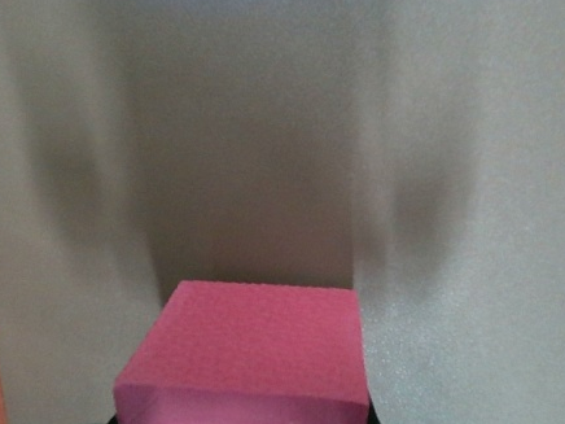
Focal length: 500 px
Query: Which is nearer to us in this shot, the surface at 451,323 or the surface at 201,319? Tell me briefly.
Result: The nearer one is the surface at 201,319.
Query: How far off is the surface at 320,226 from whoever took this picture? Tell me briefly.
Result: I'd say 16.8 cm.
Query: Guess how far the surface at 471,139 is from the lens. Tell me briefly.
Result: Somewhere near 15.4 cm.
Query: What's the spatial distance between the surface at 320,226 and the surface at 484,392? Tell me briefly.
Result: Approximately 8.6 cm.
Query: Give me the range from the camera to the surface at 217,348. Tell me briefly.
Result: The depth is 12.8 cm.
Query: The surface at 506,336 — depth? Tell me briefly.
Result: 17.1 cm.
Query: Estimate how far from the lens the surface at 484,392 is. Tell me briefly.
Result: Roughly 17.8 cm.
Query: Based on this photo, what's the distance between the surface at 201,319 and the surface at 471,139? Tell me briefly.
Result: About 9.7 cm, straight-line.
